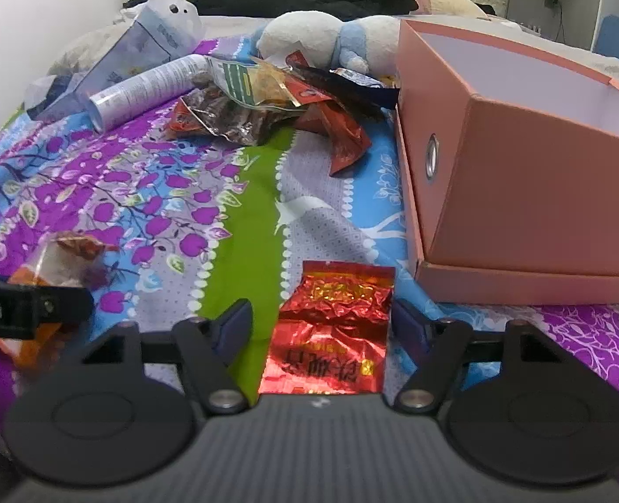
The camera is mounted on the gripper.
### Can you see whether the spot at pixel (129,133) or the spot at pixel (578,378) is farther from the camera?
The spot at pixel (129,133).

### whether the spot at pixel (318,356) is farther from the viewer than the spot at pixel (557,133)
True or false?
True.

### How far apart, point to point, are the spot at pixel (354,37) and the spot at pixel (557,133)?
38.0 cm.

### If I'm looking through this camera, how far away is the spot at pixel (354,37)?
38.0 cm.

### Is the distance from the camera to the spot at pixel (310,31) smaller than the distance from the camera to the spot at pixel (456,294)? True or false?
False.

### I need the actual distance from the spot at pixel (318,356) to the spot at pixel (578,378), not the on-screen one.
11.1 cm.

